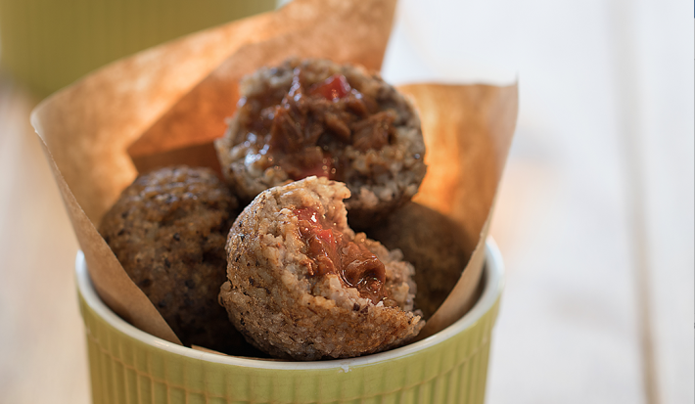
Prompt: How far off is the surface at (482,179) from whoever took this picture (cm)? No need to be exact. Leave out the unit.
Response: 25

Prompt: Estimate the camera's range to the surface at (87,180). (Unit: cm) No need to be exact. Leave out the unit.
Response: 26

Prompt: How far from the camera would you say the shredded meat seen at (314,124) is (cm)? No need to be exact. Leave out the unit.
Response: 23

